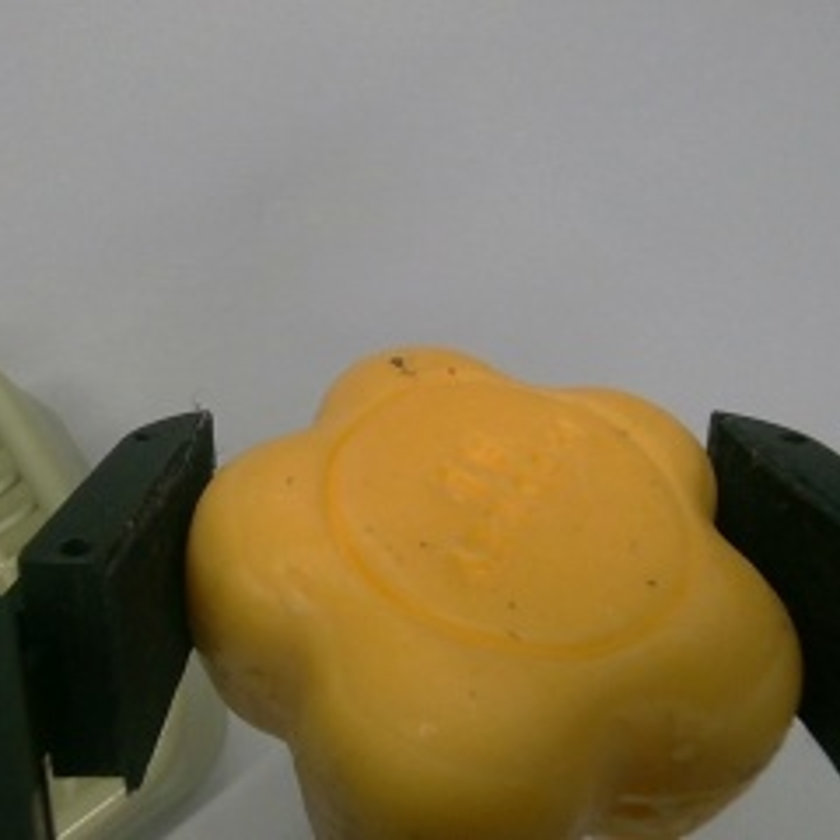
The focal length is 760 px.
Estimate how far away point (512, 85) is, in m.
0.257
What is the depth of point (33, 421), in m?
0.180
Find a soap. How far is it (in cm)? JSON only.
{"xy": [495, 586], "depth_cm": 6.8}
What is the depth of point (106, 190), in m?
0.245
